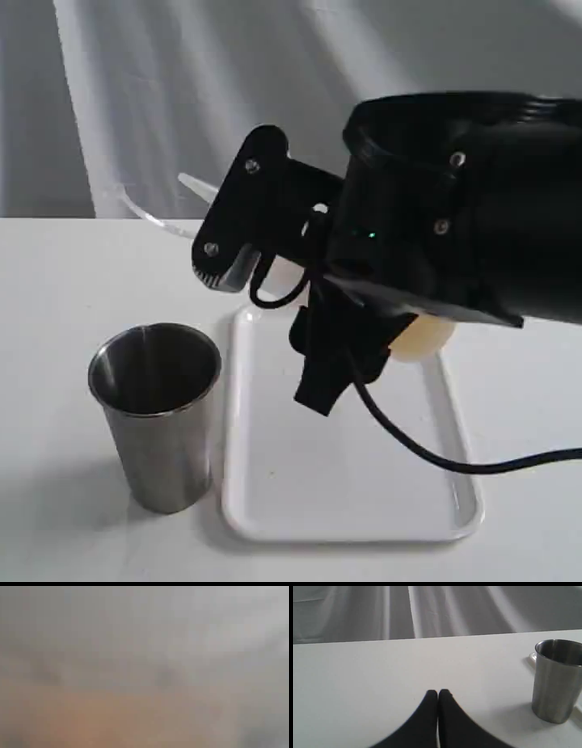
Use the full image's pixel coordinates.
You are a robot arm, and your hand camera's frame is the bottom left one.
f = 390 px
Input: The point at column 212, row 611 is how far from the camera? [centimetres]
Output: Approximately 23.0 centimetres.
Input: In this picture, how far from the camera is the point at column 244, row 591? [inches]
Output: That's 9.3 inches.
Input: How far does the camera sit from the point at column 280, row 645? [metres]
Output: I'd say 0.224 metres.
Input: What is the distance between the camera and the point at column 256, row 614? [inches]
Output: I'd estimate 9.2 inches.
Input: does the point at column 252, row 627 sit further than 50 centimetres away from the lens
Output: No
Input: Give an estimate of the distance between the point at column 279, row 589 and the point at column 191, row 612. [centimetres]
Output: It's about 5.8 centimetres.
